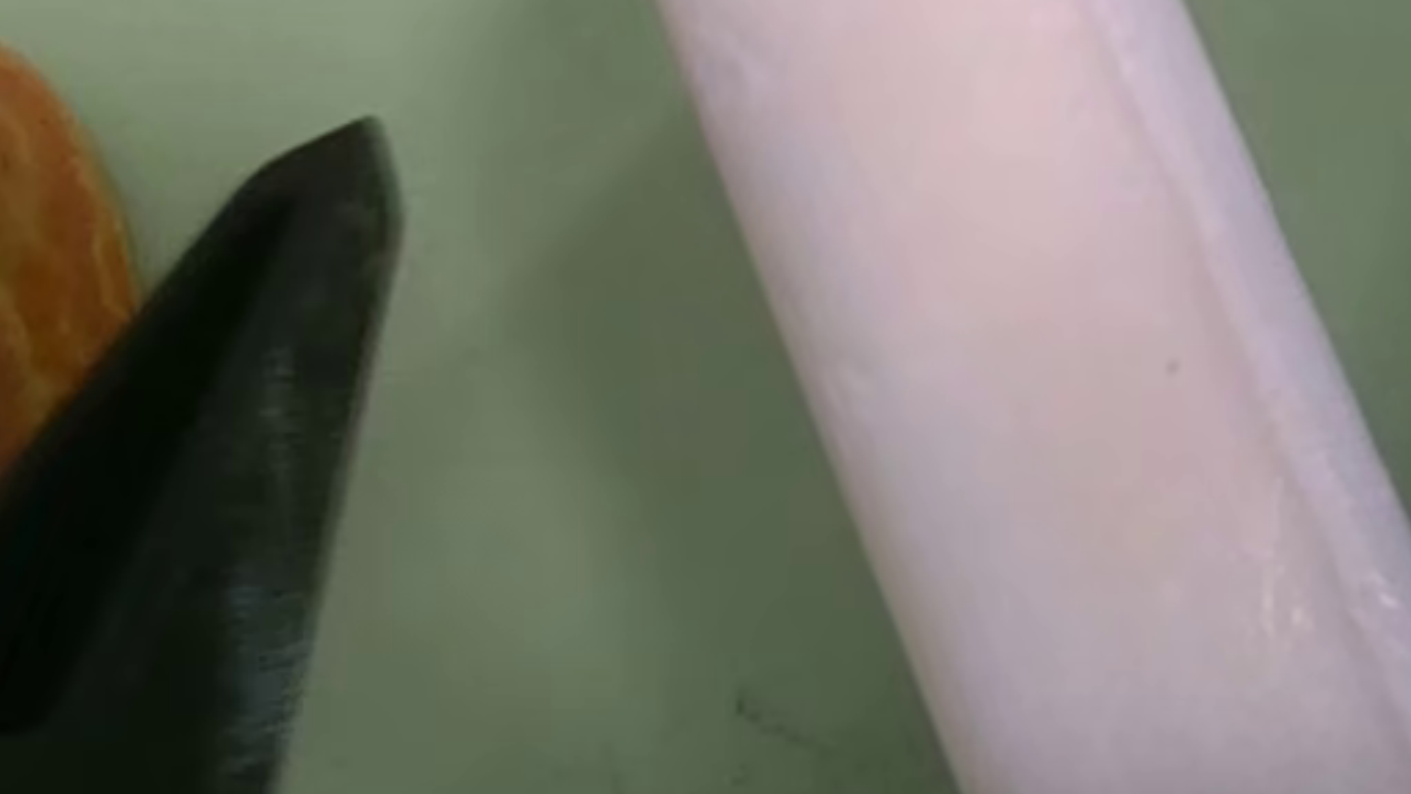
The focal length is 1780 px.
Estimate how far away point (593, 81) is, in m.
0.16
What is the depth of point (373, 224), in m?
0.12
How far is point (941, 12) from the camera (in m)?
0.10
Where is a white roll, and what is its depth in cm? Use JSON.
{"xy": [1139, 541], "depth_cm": 9.0}
